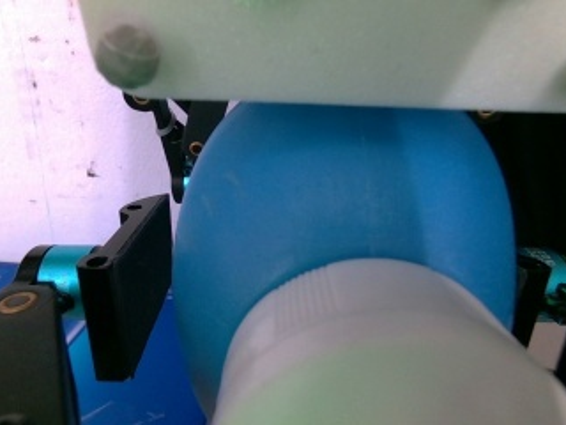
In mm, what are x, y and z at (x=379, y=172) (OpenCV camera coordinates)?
(18, -7, 73)

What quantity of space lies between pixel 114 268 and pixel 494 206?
0.281 feet

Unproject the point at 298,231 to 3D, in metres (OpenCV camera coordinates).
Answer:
(0.003, 0.003, 0.071)

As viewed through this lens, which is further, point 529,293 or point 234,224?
point 529,293

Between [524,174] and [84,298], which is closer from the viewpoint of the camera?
[84,298]

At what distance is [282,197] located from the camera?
72mm

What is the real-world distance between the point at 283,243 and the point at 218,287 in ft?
0.053

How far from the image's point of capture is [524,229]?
38.5 centimetres

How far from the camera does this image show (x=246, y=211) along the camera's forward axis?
7.4 cm

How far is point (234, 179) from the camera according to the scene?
0.075 metres

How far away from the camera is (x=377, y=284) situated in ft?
0.212

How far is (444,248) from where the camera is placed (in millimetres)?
74

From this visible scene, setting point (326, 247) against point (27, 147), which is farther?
point (27, 147)

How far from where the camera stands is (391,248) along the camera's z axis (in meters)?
0.072

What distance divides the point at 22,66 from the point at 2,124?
4.8cm

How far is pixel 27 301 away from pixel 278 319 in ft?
0.178

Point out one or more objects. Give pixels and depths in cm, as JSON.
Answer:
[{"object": "white cap", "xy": [379, 353], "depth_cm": 5.1}]

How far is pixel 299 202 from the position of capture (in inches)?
2.82
